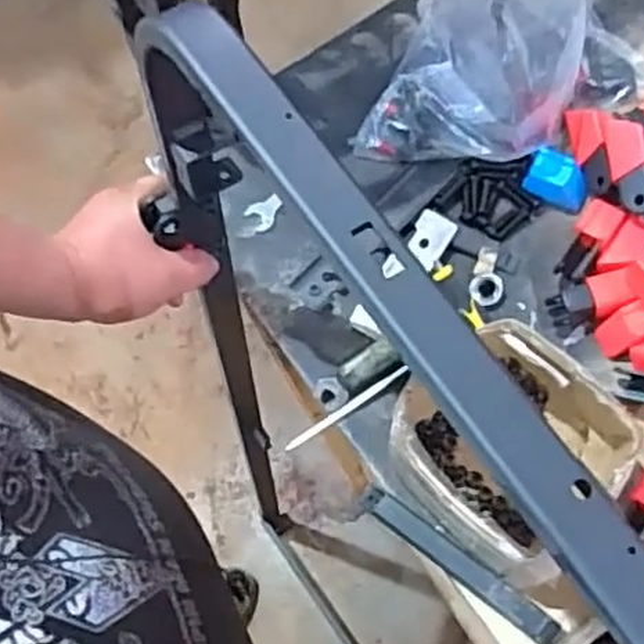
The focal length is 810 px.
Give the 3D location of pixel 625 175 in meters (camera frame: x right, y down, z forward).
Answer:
(0.249, -0.118, 0.665)

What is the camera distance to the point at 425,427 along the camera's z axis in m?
0.63

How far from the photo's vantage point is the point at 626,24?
0.77 m

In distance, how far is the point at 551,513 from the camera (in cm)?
30.6

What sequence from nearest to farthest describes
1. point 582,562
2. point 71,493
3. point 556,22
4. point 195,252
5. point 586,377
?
point 582,562, point 71,493, point 586,377, point 195,252, point 556,22

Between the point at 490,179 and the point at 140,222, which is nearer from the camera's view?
the point at 140,222

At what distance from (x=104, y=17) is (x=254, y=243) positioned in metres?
1.41

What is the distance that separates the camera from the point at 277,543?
1380 millimetres

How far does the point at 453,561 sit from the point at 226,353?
1.496ft

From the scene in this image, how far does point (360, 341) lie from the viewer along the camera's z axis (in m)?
0.68

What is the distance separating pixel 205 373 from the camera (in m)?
1.54

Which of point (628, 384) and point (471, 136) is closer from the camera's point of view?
point (628, 384)

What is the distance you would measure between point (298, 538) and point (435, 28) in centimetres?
89.3

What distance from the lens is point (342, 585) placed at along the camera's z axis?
4.389 ft

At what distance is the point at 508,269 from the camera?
690 mm

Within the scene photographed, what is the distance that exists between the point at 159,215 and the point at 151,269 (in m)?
0.04

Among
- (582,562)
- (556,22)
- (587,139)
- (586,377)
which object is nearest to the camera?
(582,562)

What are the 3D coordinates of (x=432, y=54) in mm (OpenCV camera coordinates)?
(102, -234, 765)

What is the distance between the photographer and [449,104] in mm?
700

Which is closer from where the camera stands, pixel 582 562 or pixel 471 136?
pixel 582 562

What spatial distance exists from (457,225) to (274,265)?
0.524 ft

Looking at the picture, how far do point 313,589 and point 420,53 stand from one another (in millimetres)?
910

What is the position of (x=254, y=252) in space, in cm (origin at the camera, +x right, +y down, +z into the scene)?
(-5.6, -5.6, 73.4)
